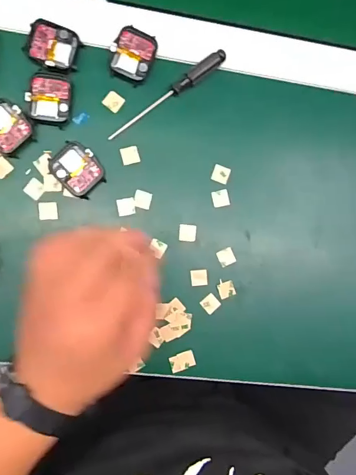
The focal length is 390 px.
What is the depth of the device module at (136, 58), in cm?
35.6
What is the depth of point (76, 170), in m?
0.350
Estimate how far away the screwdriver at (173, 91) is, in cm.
36.2
